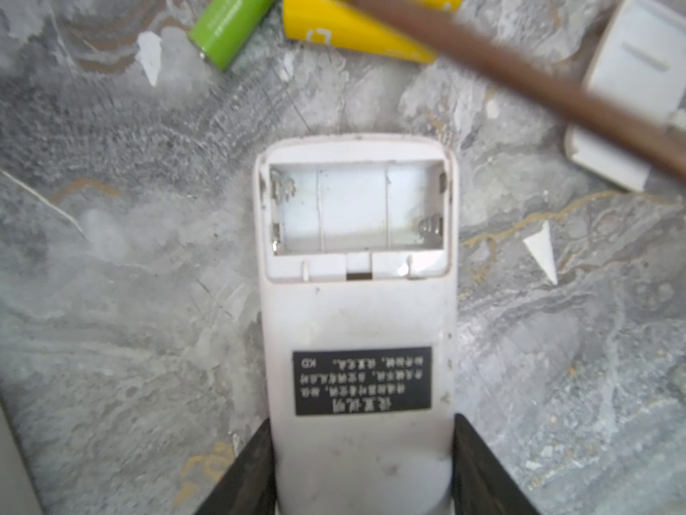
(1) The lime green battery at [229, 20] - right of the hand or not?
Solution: Nope.
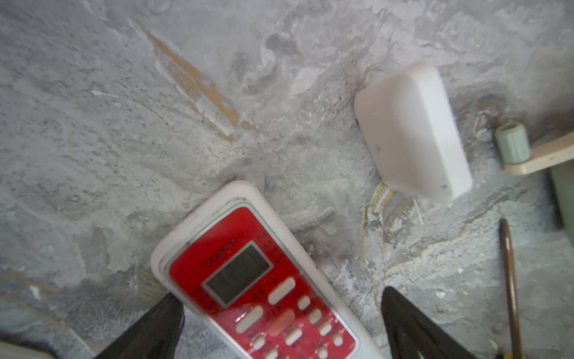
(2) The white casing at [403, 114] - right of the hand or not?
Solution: Yep.
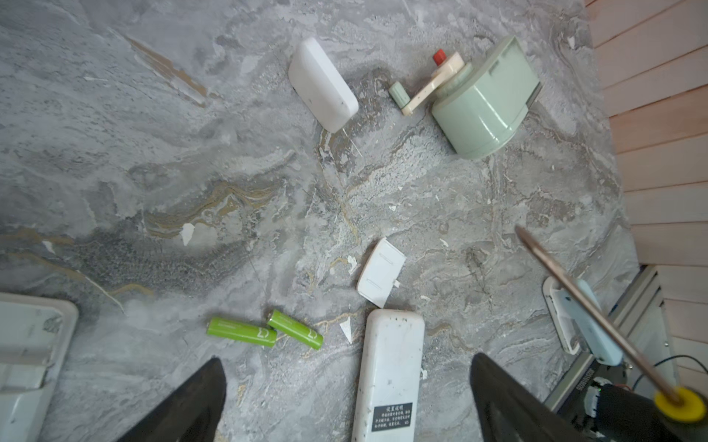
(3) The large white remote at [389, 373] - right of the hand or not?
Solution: Yep.
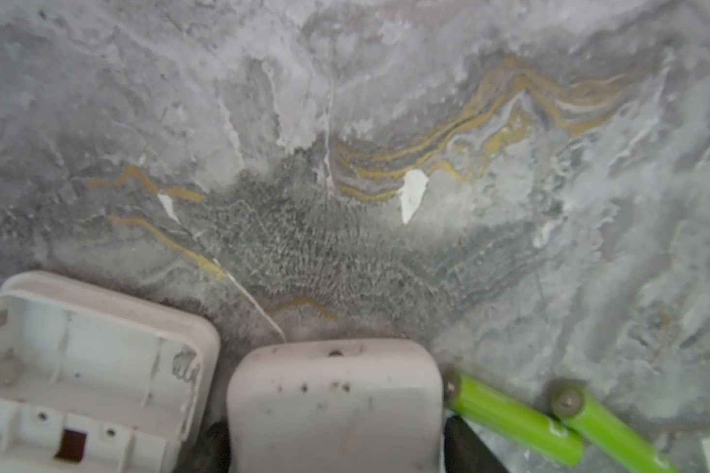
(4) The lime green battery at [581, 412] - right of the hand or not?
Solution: Yep.
